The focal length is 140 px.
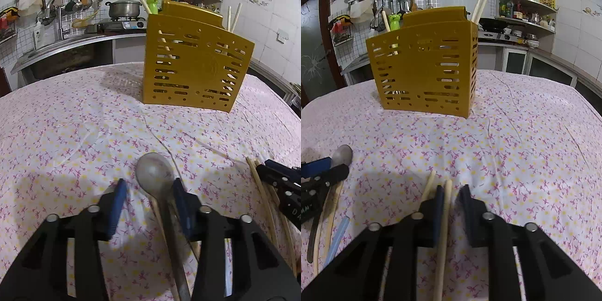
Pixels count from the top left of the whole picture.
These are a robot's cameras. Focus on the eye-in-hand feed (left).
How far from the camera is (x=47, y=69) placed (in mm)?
557

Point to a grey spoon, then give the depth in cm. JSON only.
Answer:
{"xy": [153, 170], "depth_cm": 12.2}

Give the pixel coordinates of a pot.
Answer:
(123,8)

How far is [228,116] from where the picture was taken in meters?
0.20

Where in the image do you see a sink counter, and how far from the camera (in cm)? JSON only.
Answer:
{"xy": [68, 44], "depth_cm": 49.9}

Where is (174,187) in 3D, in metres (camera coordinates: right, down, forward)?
(0.019, 0.029, 0.109)

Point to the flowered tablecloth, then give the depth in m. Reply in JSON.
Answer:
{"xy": [56, 138], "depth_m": 0.145}

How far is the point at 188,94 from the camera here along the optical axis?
19.2cm

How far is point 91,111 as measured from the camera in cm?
17.8

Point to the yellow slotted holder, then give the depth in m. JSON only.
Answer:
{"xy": [195, 70], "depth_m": 0.161}

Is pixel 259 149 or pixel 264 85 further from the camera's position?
pixel 264 85

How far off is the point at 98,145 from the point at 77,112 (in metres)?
0.07

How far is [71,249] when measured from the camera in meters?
0.08

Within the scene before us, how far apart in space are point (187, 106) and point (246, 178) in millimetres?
133

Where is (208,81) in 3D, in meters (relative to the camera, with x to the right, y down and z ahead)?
(0.083, -0.096, 0.173)

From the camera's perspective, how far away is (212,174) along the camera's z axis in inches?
5.41

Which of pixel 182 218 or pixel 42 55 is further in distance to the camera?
pixel 42 55

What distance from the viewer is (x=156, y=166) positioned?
4.94 inches

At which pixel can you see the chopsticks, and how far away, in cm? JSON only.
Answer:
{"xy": [262, 191], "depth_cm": 12.4}

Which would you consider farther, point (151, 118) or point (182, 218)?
point (151, 118)

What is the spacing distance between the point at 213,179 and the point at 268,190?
0.273ft

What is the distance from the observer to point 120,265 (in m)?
0.08

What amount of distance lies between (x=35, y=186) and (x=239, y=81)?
0.30 meters
